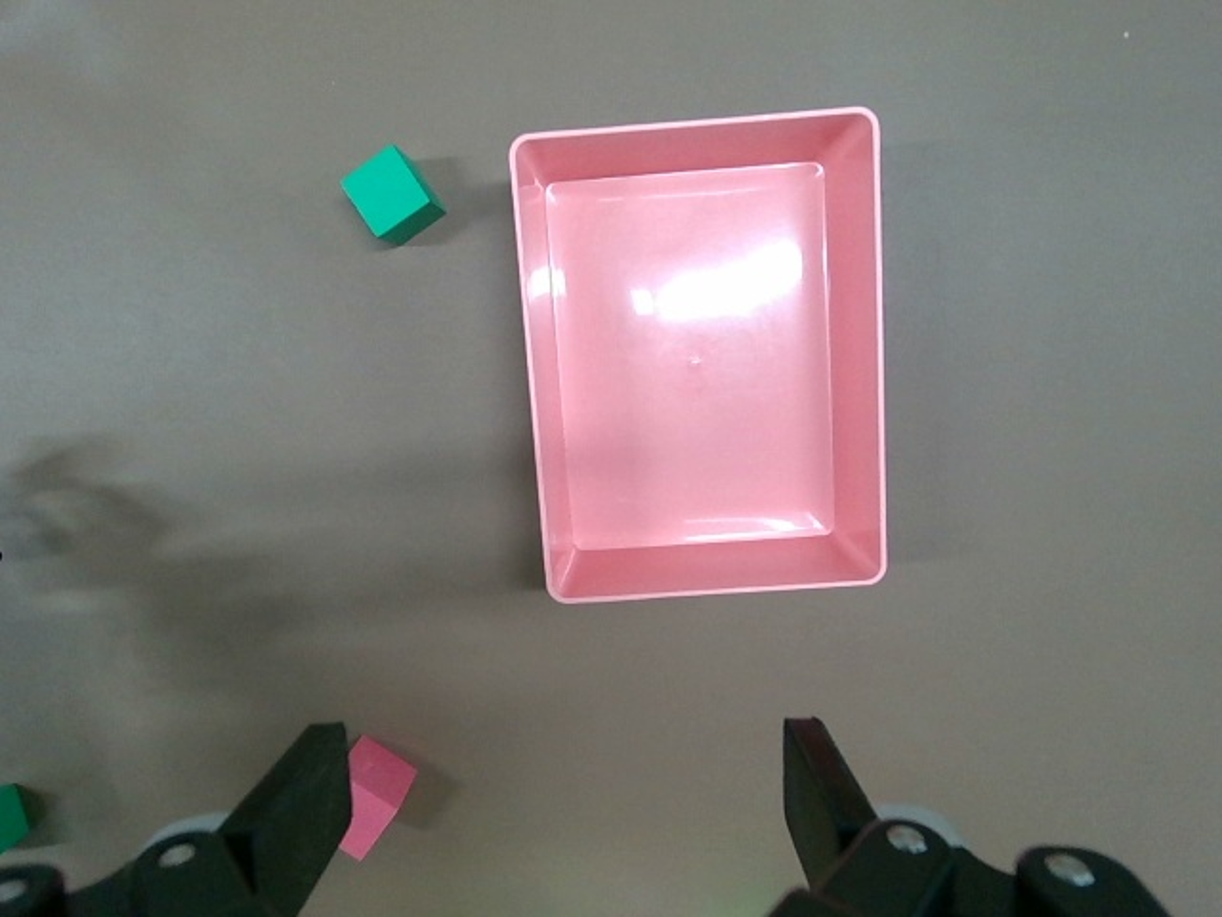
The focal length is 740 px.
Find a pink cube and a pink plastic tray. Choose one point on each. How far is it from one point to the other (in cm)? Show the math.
Pink cube: pixel (379, 774), depth: about 62.9 cm
Pink plastic tray: pixel (701, 258), depth: about 58.3 cm
Offset across the image: about 50.7 cm
Depth offset = 62.9 - 58.3 = 4.6 cm
Straight-line distance = sqrt(offset across the image^2 + depth offset^2) = sqrt(50.7^2 + 4.6^2) = 50.9 cm
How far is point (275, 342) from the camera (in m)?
0.60
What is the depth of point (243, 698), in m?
0.66
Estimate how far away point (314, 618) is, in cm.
64.4
